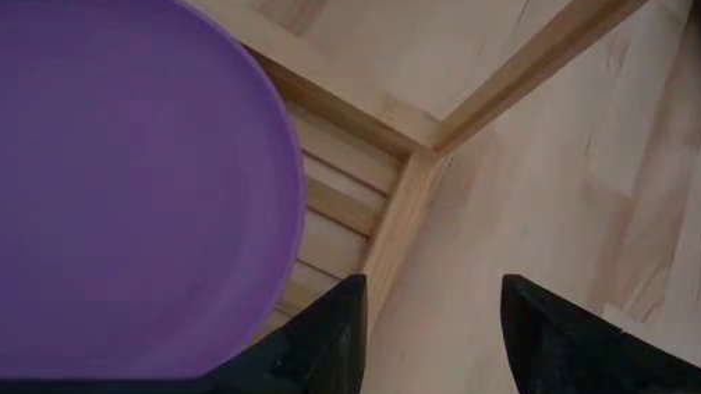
- Looking at this photo, what's the depth of the purple plate at pixel (105, 176), in centimeters? A rough figure will do.
- 20 cm.
- State the lateral offset of the purple plate at pixel (105, 176) with respect to the gripper tips. Use centimeters. A rough figure will do.
- Left: 14 cm.
